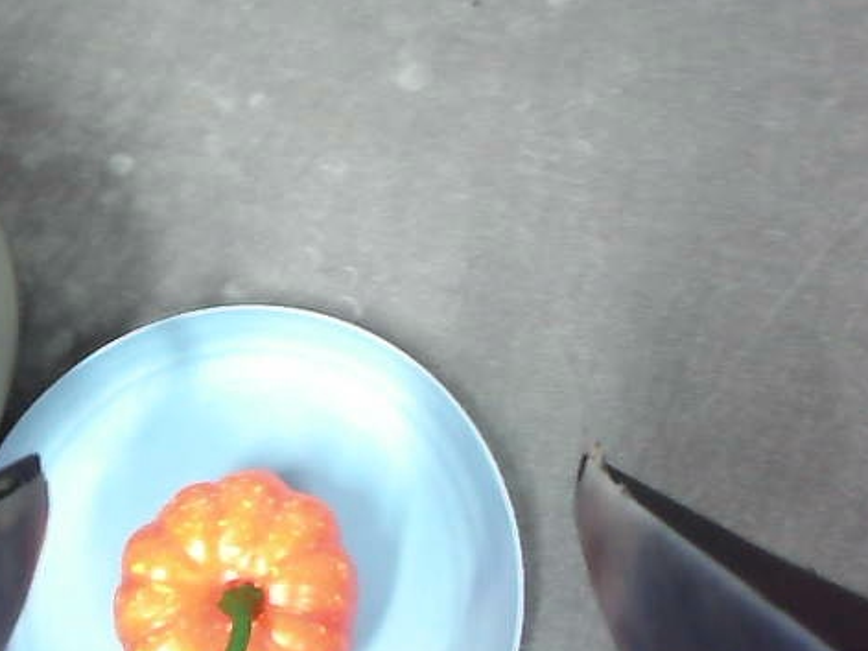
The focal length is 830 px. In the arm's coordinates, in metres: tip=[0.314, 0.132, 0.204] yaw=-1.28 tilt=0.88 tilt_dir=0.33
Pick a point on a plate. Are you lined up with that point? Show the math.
Plate: pixel (446, 506)
Where the gripper would land, going straight down: (331, 642)
Offset right in the picture ≈ 0.044 m
Offset up in the picture ≈ 0.047 m
Picture right, in the arm's axes = (cos(yaw), sin(yaw)) = (cos(-1.28), sin(-1.28)) = (0.287, -0.958)
Picture up, in the arm's axes = (-sin(yaw), cos(yaw)) = (0.958, 0.287)
Move = offset right × picture right + offset up × picture up = 0.044 × (0.287, -0.958) + 0.047 × (0.958, 0.287) = (0.058, -0.029) m
Target = tip + move = (0.314, 0.132) + (0.058, -0.029) = (0.372, 0.103) m
Distance to move = √(0.058² + (-0.029)²) = 0.065 m
Lined up (within 0.02 m)? 0.065 ≥ 0.02, so no
